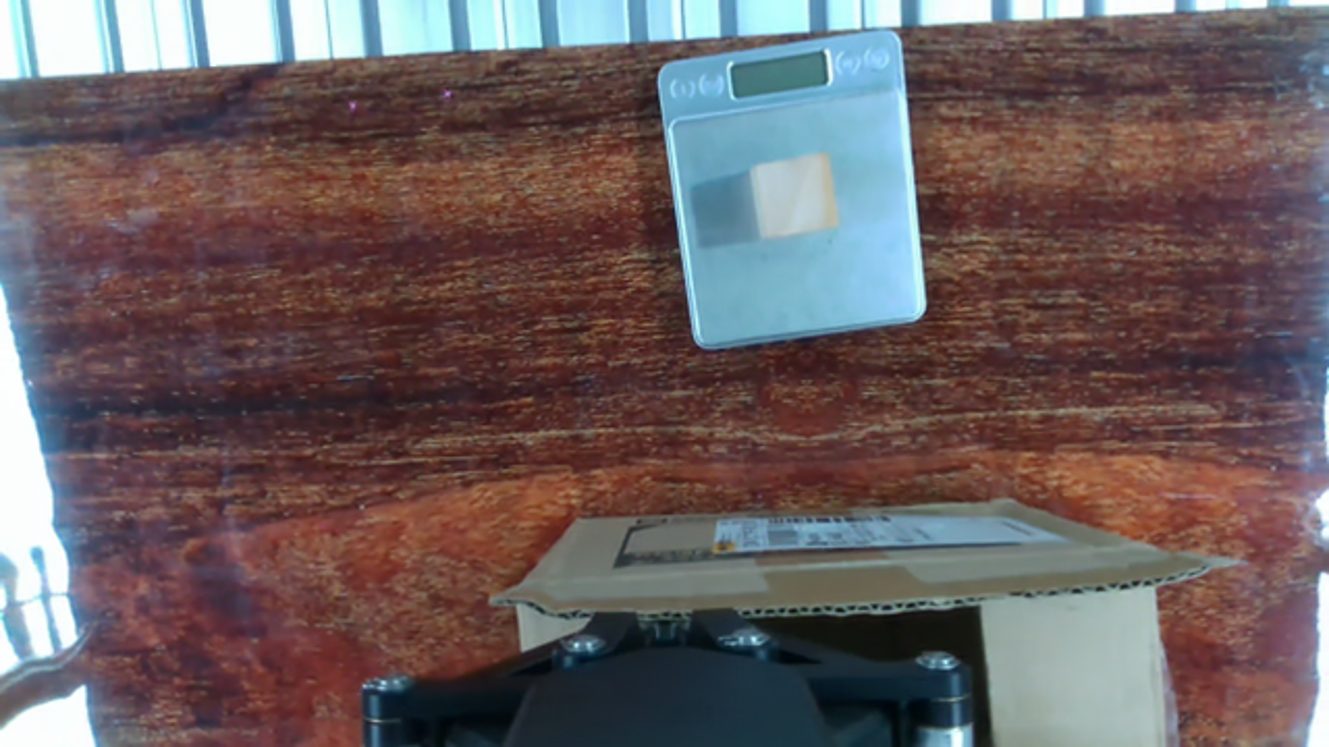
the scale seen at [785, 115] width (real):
10.6 centimetres.
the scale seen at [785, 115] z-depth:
41.1 centimetres.
